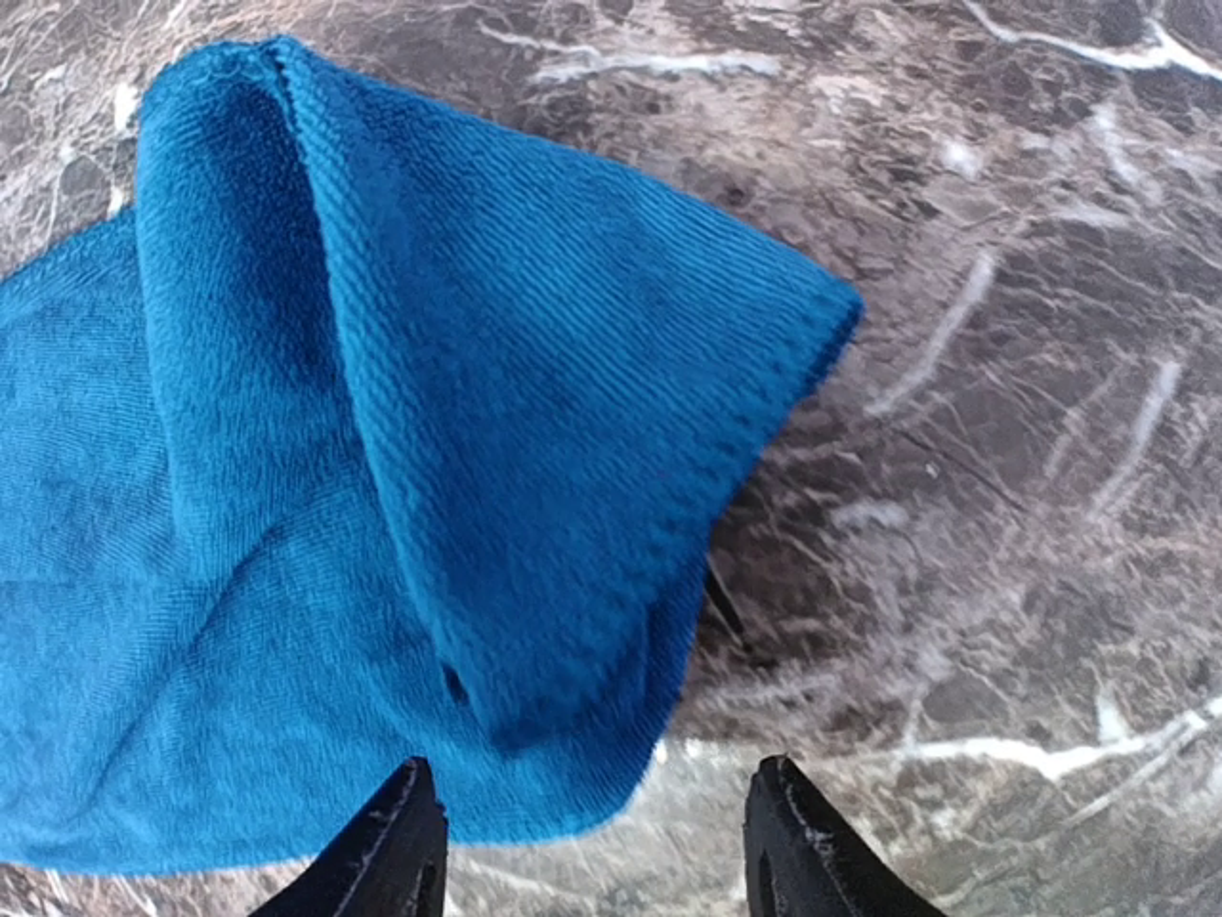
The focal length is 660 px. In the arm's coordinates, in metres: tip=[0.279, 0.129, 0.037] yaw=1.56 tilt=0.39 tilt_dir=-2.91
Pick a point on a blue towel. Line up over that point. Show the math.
Blue towel: pixel (388, 419)
Spot straight below the gripper: (602, 756)
Gap right in the picture ≈ -0.024 m
Gap up in the picture ≈ 0.059 m
Picture right, in the arm's axes = (cos(yaw), sin(yaw)) = (cos(1.56), sin(1.56)) = (0.011, 1.000)
Picture up, in the arm's axes = (-sin(yaw), cos(yaw)) = (-1.000, 0.011)
Move = gap right * picture right + gap up * picture up = -0.024 * (0.011, 1.000) + 0.059 * (-1.000, 0.011) = (-0.059, -0.023) m
Target = tip + move = (0.279, 0.129) + (-0.059, -0.023) = (0.220, 0.106) m
Length of the move = sqrt((-0.059)^2 + (-0.023)^2) = 0.063 m
Already lined up (within 0.02 m)? 0.063 >= 0.02, so no
